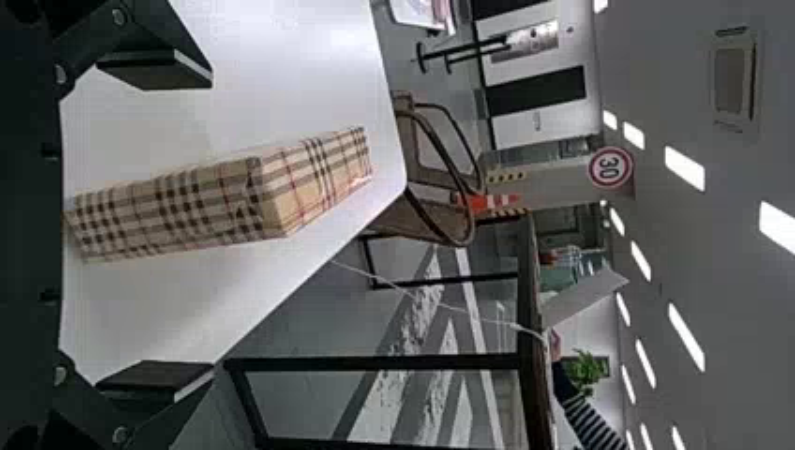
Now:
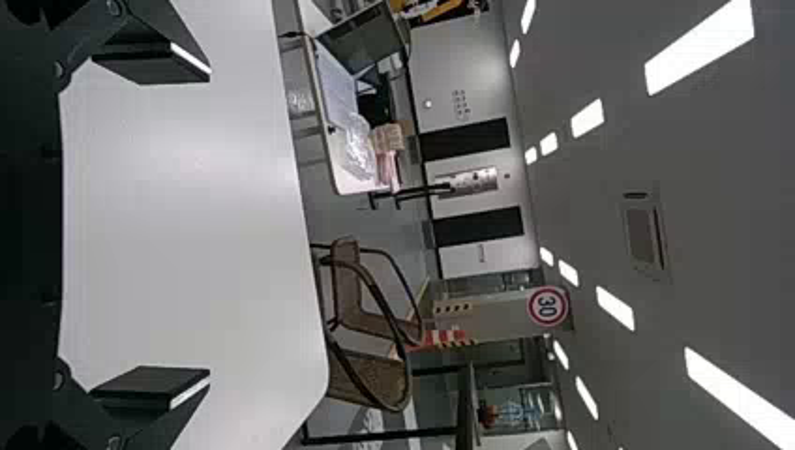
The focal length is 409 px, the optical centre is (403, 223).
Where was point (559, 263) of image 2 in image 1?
[624, 126]
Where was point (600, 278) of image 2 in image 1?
[671, 137]
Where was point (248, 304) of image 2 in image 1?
[329, 78]
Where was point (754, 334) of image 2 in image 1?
out of view
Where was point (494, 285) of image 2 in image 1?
[549, 154]
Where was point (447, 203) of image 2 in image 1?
[501, 67]
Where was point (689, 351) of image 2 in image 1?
[766, 207]
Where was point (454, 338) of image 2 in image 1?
[509, 202]
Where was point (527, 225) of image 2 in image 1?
[590, 87]
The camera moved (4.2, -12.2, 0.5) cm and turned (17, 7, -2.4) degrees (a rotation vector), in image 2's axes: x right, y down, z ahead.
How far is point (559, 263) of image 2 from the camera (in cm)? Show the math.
Match in image 1: (624, 126)
Lens distortion: small
With the camera's turn undone = (624, 126) rotated by (-17, -7, 2.4) degrees = (560, 259)
Parallax in y = 259 - 263 = -4 px, too small to triangulate
Estimated depth: about 815.9 cm
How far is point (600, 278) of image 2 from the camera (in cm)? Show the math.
Match in image 1: (671, 137)
Lens distortion: small
With the camera's turn undone = (671, 137) rotated by (-17, -7, 2.4) degrees = (602, 271)
Parallax in y = 271 - 278 = -7 px, too small to triangulate
Estimated depth: about 565.8 cm
